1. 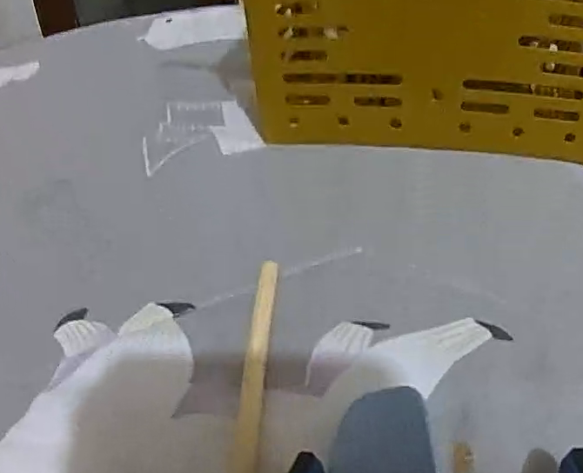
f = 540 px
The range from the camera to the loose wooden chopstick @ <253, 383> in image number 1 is 14.5 cm.
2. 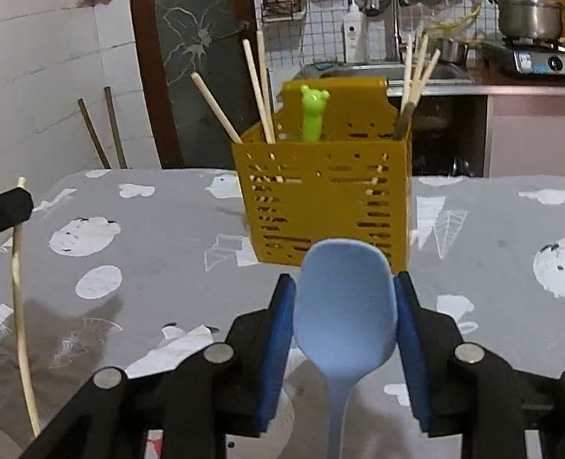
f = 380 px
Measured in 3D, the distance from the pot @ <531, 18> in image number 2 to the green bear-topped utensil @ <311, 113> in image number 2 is 114.1 cm.
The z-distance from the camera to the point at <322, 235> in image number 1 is 18.7 cm.
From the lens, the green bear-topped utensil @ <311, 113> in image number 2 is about 27.8 cm away.
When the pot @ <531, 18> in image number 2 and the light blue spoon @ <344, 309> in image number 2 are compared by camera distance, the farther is the pot.
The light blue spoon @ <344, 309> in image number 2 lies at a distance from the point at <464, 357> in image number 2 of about 4.3 cm.
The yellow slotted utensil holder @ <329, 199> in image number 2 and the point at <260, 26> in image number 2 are 140.4 cm apart.
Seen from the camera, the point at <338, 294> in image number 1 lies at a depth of 16.6 cm.
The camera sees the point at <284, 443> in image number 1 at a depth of 13.1 cm.
